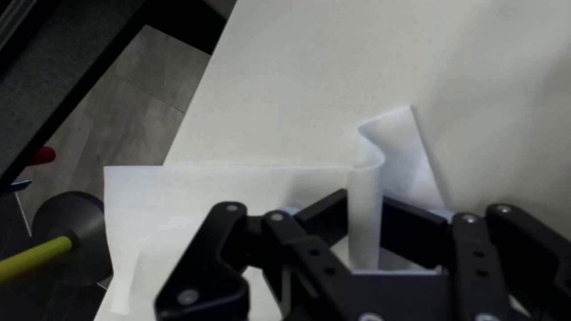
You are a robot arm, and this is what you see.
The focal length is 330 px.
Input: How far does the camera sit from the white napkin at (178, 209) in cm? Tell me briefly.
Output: About 17.5 centimetres from the camera.
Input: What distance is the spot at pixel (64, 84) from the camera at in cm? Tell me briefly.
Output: Roughly 22.6 centimetres.
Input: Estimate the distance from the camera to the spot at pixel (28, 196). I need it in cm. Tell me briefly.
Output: Roughly 130.1 centimetres from the viewpoint.
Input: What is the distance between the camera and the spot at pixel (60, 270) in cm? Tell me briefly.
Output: I'd say 133.2 centimetres.
